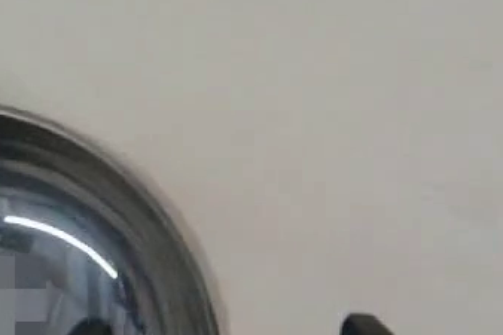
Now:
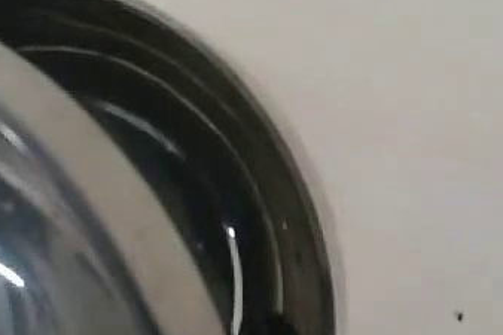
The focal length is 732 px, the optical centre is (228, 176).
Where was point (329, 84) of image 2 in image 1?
[235, 206]
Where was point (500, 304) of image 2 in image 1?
out of view
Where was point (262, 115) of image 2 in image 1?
[177, 225]
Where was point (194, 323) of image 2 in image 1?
moved
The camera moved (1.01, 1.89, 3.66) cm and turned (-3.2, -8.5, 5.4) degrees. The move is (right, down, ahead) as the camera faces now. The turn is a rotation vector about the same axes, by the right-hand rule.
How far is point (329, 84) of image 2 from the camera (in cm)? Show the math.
Match in image 1: (235, 206)
Lens distortion: small
Without the rotation = (235, 206) rotated by (3.2, 8.5, -5.4) degrees = (345, 159)
Parallax in y = 159 - 84 = 75 px
Pixels from centre = 159 - 176 = -17 px
Depth = (focal length · move down - pixels from centre · move ahead) / parallax = (732 · 1.89 - (-17) · 3.66) / 75 = (1383.48 - (-62.22)) / 75 = 1445.7 / 75 = 19.3 cm
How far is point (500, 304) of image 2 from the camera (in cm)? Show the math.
Match in image 1: out of view, so can't triangulate
Estimated depth ≈ 18.0 cm
